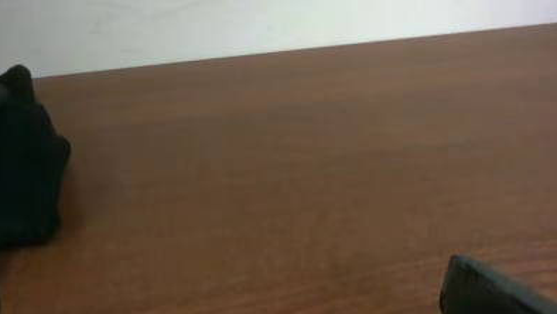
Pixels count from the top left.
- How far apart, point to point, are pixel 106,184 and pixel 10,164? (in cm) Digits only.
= 8.6
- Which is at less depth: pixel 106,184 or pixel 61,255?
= pixel 61,255
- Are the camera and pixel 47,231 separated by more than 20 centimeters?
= Yes
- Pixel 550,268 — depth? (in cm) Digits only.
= 32.6
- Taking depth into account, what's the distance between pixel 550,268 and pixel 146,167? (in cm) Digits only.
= 31.6
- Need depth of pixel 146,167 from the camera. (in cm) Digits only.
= 41.3
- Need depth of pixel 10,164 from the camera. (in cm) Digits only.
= 32.2
